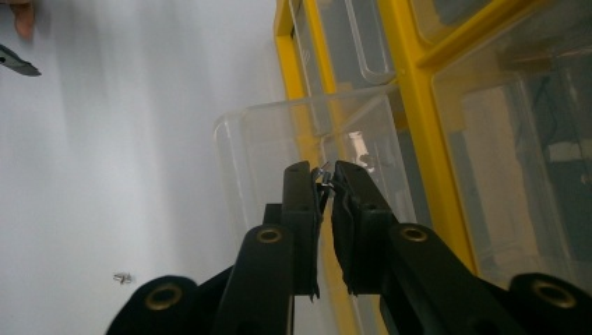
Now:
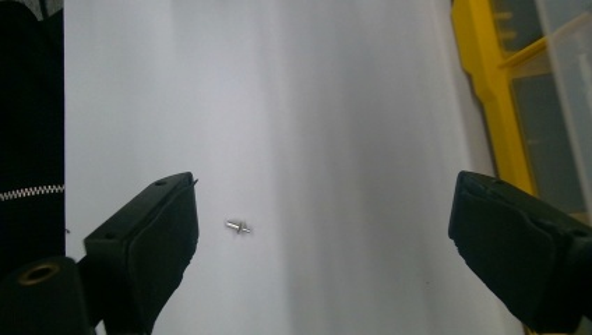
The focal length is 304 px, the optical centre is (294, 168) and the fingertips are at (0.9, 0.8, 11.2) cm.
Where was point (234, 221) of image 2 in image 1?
[119, 275]
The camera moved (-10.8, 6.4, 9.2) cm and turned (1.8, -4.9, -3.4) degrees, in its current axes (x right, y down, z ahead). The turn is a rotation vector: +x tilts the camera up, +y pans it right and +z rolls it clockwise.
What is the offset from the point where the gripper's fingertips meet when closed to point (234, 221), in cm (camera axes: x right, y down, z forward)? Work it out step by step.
In image 1: (119, 275)
Lens distortion: small
Corrected for the turn = (119, 275) rotated by (-1.8, 4.9, 3.4) degrees = (144, 271)
Parallax in x = 144 - 234 = -90 px
Pixels from centre = 144 - 294 = -150 px
Depth = (focal length × move right - pixels from centre × move ahead) / parallax = (304 × (-10.8) - (-150) × 9.2) / (-90) = (-3283.2 - (-1380)) / (-90) = -1903.2 / (-90) = 21.1 cm
Right of the camera = (x - centre x) × depth / focal length = (234 - 294) × 21.1 / 304 = -4.2 cm
Down from the camera = (y - centre y) × depth / focal length = (221 - 168) × 21.1 / 304 = 3.7 cm
From the fingertips = (right, down, depth) - fingertips = (-4.2, 3.7, 21.1) - (0.9, 0.8, 11.2) = (-5.1, 2.9, 9.9) cm
Between the fingers? no
